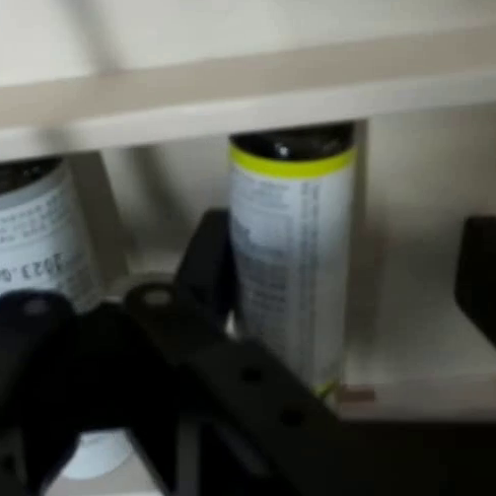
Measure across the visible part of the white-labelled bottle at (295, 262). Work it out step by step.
Actual size: about 2.1 cm
Opposite edges: (235, 264), (348, 262)
Size in pixels = sqrt((348 - 235)^2 + (264 - 262)^2) = 113 px
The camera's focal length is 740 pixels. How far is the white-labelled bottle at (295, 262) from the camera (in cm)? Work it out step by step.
Distance = focal length * actual size / size in pixels = 740 * 2.1 / 113 = 13.8 cm
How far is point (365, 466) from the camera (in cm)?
7.6
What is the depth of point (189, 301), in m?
0.121
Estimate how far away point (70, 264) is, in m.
0.140
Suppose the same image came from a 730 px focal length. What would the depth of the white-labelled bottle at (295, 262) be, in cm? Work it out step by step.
Distance = focal length * actual size / size in pixels = 730 * 2.1 / 113 = 13.6 cm
